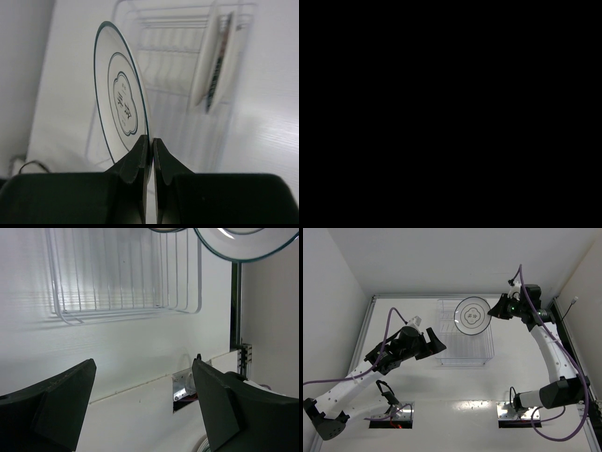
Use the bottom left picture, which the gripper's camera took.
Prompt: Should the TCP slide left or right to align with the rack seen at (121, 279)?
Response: Left

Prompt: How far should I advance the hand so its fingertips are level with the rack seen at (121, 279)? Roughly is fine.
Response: Approx. 0.29 metres

